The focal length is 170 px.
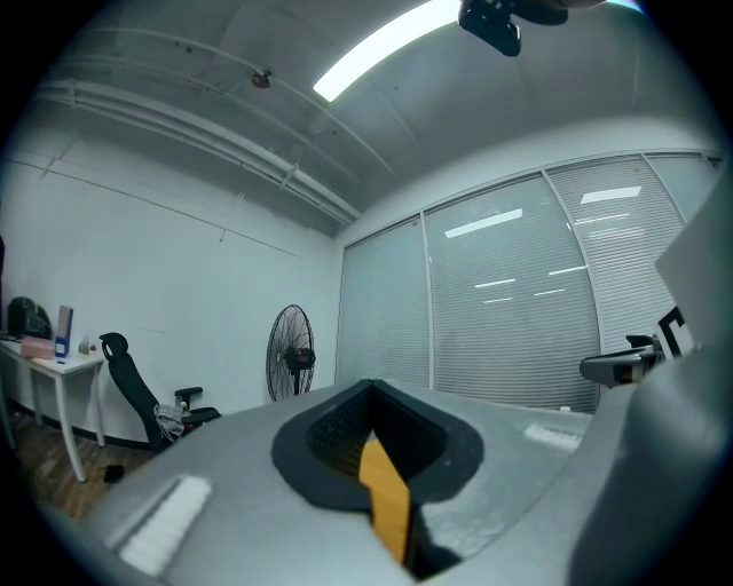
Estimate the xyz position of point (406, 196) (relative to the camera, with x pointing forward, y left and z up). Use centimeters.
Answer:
(157.1, -37.0, 99.5)

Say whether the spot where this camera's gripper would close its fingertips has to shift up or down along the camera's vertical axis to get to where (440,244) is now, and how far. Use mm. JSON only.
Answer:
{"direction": "up", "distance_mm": 453}

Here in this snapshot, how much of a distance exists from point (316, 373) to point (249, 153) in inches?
87.22

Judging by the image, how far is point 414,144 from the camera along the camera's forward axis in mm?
1622

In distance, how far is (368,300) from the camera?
163.1cm

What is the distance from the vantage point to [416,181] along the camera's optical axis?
1.52 meters

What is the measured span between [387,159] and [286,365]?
2492 millimetres

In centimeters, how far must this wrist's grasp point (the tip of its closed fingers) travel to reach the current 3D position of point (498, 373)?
113.1

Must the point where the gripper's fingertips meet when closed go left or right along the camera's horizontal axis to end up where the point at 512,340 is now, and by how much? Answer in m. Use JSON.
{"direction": "right", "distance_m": 0.834}

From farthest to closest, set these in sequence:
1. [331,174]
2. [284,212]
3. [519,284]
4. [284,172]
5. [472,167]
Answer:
[331,174], [284,212], [284,172], [472,167], [519,284]

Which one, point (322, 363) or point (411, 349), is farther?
point (322, 363)

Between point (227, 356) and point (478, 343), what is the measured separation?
75.40 inches

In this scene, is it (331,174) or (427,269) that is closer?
(427,269)

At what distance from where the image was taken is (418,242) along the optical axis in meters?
1.40

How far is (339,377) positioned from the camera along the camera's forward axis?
1.67 meters

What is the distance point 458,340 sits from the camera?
1.04m

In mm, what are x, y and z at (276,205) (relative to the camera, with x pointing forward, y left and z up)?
(1716, 1058, 1036)

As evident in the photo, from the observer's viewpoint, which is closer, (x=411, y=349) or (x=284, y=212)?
(x=411, y=349)

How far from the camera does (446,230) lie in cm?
124.7

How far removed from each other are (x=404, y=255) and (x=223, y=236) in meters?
1.68

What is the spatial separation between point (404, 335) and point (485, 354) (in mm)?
583

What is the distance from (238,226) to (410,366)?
2005 mm

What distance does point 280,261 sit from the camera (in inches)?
66.15

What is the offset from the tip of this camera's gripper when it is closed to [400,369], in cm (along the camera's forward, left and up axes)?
(115.6, -23.4, -51.6)

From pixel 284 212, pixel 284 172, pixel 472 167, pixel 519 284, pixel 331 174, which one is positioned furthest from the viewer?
pixel 331 174

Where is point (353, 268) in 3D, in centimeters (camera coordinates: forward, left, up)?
(187.5, 17.1, 29.9)

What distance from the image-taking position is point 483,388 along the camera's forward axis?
0.87 metres
